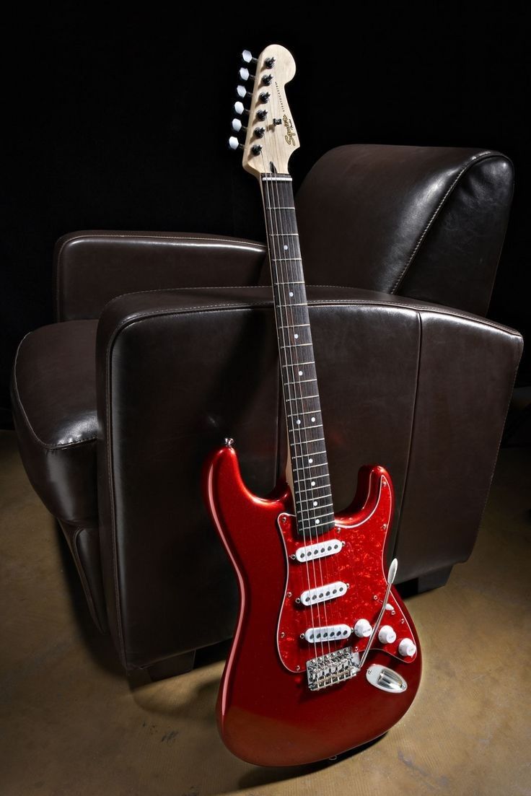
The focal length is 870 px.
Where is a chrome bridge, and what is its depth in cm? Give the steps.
Location: (332, 667)
Endpoints: (308, 678), (359, 657)
Apparent size = sqrt((359 - 308)^2 + (678 - 657)^2) = 55 px
Physical size ≈ 7.7 cm
Distance from the camera = focal length * physical size / apparent size = 870 * 7.7 / 55 = 121.8 cm
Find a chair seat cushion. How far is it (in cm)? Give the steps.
Location: (59, 416)
Endpoints: (53, 324), (67, 522)
Apparent size = sqrt((67 - 53)^2 + (522 - 324)^2) = 198 px
Physical size ≈ 30.9 cm
Distance from the camera = focal length * physical size / apparent size = 870 * 30.9 / 198 = 135.8 cm
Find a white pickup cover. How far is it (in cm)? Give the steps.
Location: (323, 593)
Endpoints: (300, 600), (346, 586)
Apparent size = sqrt((346 - 300)^2 + (600 - 586)^2) = 48 px
Physical size ≈ 6.7 cm
Distance from the camera = focal length * physical size / apparent size = 870 * 6.7 / 48 = 121.4 cm
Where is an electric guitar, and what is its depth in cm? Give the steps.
Location: (293, 535)
Endpoints: (265, 50), (321, 758)
Apparent size = sqrt((321 - 265)^2 + (758 - 50)^2) = 710 px
Physical size ≈ 98.0 cm
Distance from the camera = focal length * physical size / apparent size = 870 * 98.0 / 710 = 120.1 cm
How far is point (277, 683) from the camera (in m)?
1.192
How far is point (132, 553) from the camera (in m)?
1.239
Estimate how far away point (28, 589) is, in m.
1.627
